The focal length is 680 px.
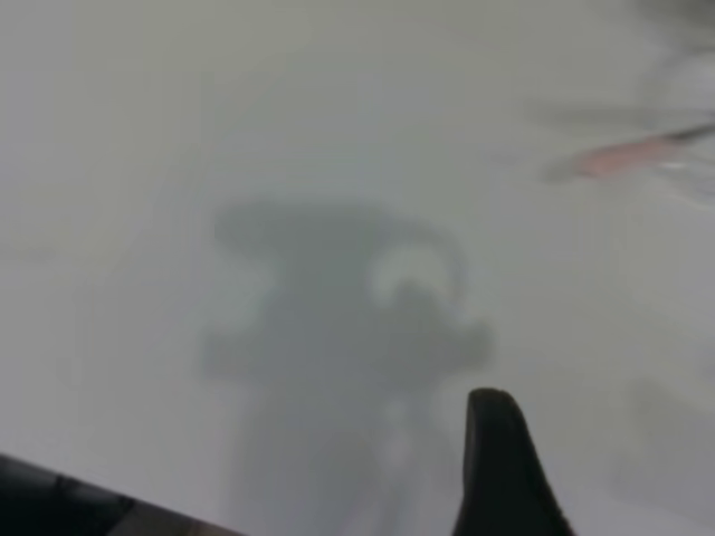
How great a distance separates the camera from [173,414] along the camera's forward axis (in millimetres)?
389

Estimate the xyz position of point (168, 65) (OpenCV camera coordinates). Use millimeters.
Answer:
(-111, -119, 388)

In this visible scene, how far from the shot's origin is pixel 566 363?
0.389 meters

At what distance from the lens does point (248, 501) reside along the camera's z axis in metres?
0.391

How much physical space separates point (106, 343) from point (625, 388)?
0.962 ft

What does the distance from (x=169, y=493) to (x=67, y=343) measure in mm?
102

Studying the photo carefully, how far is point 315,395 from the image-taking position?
389 millimetres

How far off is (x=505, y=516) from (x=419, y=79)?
0.337 metres

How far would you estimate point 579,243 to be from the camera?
1.277 ft

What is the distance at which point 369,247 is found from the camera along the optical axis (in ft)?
1.275

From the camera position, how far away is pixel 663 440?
390 millimetres

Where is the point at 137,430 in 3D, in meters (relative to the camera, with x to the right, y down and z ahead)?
(-0.128, 0.088, 0.389)

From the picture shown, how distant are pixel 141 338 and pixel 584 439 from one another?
0.257 meters

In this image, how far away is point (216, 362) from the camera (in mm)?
389

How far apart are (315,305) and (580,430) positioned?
166 mm

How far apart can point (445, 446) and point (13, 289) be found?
258 mm

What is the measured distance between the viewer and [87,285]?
1.272 feet

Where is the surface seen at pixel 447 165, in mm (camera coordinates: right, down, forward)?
(47, -63, 389)
